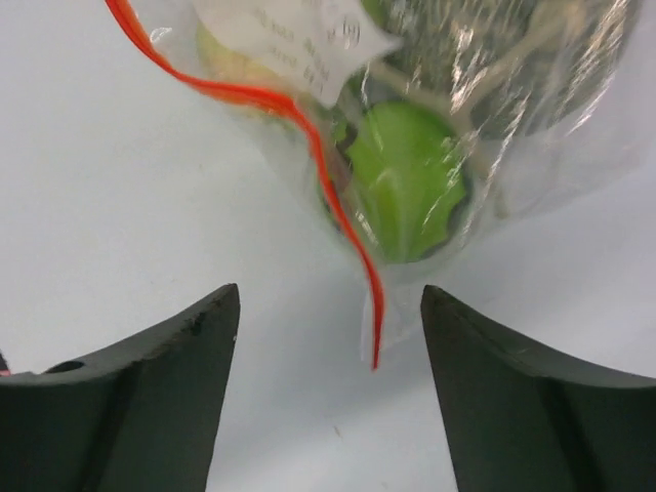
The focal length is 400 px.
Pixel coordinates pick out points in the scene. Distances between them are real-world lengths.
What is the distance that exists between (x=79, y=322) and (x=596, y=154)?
35.5cm

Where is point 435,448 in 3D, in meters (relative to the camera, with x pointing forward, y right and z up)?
(0.264, 0.068, -0.135)

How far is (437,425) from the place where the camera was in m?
0.265

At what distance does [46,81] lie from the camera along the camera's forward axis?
0.265 meters

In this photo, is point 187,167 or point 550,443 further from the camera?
point 187,167

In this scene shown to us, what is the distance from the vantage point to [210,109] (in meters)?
0.268

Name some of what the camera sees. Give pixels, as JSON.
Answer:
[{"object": "zipper", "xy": [324, 174]}, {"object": "bright green fruit", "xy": [405, 185]}]

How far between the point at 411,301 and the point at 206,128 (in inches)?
6.95

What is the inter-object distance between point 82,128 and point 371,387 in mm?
253

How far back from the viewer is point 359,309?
26.7 centimetres

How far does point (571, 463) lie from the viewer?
0.062m

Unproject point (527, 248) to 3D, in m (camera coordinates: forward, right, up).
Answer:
(0.275, 0.133, -0.004)

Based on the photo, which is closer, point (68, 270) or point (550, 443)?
point (550, 443)

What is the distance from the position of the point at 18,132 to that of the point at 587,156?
1.219 feet

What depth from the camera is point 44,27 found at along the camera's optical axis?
0.266 metres

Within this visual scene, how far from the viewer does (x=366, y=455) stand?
0.857 feet

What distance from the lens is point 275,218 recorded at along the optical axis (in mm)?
267

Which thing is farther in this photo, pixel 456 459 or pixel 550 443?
pixel 456 459
